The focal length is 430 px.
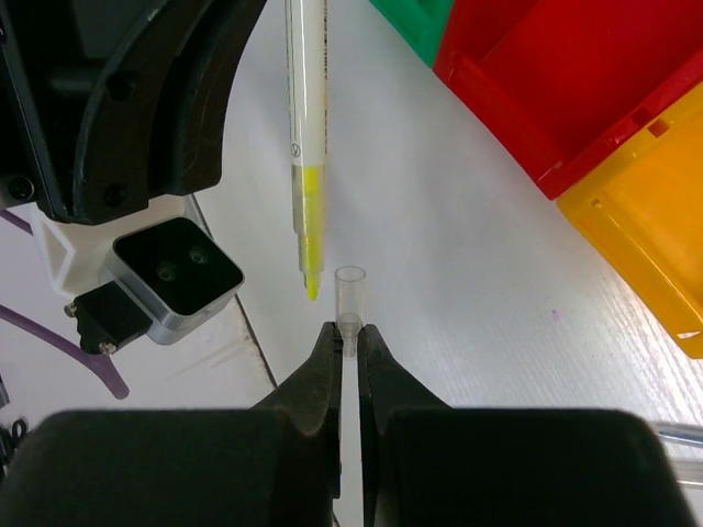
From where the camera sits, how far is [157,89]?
11.8cm

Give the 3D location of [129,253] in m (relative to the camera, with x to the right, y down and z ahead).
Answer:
(-0.085, -0.005, 0.160)

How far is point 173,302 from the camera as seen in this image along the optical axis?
15.9cm

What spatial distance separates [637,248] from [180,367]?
0.441 meters

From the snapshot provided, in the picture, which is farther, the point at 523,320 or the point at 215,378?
the point at 215,378

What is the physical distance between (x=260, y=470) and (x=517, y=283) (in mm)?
302

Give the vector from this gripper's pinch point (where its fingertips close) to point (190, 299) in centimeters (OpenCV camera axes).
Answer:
(-6.2, -1.1, 1.6)

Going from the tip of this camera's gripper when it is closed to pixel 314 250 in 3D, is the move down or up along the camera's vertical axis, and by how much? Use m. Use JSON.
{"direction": "up", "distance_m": 0.028}

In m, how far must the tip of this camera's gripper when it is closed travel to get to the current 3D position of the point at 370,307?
0.219

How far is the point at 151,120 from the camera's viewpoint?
0.122 m

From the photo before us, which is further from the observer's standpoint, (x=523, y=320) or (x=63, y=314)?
(x=63, y=314)

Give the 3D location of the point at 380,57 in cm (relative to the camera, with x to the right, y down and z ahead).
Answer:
(1.9, -16.5, 33.8)

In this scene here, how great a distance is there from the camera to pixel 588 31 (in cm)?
27.0

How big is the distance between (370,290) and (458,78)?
0.574 ft

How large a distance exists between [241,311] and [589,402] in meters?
0.311

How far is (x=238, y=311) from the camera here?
0.430 m

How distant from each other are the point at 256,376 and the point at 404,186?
0.237 m

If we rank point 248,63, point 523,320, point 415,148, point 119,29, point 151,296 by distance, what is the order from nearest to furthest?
point 119,29
point 151,296
point 523,320
point 415,148
point 248,63

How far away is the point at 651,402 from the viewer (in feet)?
0.917

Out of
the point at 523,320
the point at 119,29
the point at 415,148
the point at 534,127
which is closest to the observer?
the point at 119,29

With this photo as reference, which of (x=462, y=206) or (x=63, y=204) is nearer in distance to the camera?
(x=63, y=204)

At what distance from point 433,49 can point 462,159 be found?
7.8 cm

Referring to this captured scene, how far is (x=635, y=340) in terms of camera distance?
0.919ft

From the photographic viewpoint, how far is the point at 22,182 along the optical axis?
0.120 m

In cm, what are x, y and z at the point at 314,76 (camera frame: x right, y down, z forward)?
(-1.0, -4.6, 10.4)

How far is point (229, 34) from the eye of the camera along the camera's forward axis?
12.3cm

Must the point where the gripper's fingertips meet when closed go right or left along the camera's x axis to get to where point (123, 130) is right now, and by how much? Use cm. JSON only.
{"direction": "left", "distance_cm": 6.2}
